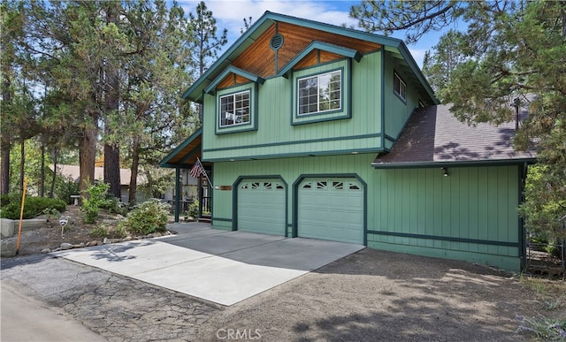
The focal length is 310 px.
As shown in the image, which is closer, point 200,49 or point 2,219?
point 2,219

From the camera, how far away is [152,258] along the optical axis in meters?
7.42

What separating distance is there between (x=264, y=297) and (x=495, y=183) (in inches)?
238

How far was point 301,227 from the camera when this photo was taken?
1018 centimetres

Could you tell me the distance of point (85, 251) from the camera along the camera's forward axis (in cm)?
819

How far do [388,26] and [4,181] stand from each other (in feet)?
66.0

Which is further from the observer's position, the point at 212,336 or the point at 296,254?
the point at 296,254

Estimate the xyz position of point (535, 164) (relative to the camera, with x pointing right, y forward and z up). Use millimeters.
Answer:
(4929, 6051, 121)

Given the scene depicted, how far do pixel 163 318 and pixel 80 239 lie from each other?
22.6 feet

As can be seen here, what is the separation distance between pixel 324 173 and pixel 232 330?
21.3ft

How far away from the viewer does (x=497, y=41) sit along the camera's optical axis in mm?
5543

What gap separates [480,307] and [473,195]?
376cm

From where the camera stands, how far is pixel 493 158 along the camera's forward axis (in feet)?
22.2

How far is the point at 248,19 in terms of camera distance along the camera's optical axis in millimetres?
22141

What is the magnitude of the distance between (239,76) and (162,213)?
567 cm

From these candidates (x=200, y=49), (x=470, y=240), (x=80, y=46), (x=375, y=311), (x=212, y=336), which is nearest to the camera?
(x=212, y=336)

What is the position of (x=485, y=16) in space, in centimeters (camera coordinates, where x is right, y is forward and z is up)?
(392, 599, 299)

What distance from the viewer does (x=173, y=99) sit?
15711 mm

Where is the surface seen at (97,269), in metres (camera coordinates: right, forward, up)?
(-3.92, 6.56, -2.08)

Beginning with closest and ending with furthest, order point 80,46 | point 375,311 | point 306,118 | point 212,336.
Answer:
point 212,336 < point 375,311 < point 306,118 < point 80,46

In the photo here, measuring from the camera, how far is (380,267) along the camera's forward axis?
22.0 ft

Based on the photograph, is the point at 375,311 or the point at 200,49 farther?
the point at 200,49

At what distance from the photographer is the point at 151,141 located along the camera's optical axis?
14.2 meters
